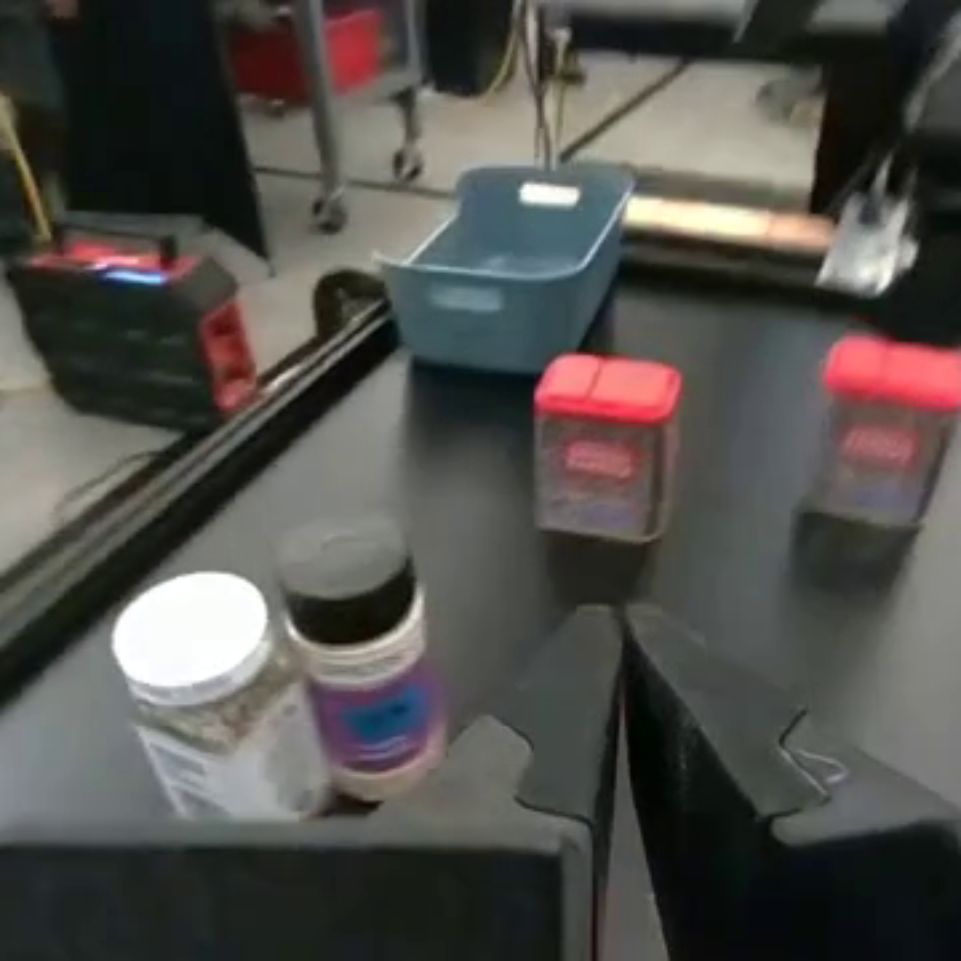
Gust hitting the white cap at pixel 193,644 on its outward-facing side: would it move right or left in the photo?
=> right
If you walked around to the far side and faced the camera, would the white cap at pixel 193,644 be on your right or left relative to the black lid?
=> right
In the camera image, with column numbers increasing rightward, does the black lid have a larger or smaller column number than the gripper?
=> smaller
